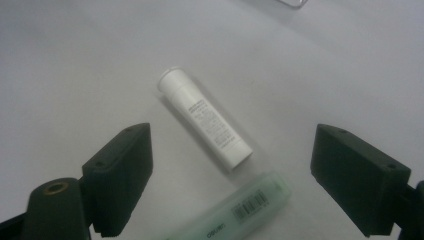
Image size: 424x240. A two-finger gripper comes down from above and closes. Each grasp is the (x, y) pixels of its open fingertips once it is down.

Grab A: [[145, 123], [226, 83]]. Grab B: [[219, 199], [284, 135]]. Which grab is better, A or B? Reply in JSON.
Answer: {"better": "A", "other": "off_balance"}

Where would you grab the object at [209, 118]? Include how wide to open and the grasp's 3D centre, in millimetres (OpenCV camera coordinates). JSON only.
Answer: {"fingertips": [[182, 138], [225, 105]], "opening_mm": 43, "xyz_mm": [-6, 1, 170]}

